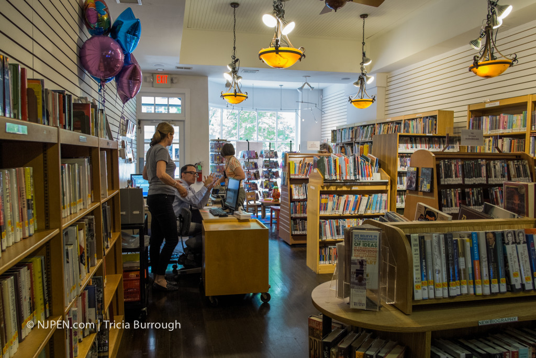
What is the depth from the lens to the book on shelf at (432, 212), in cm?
242.0
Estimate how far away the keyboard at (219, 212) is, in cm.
451.2
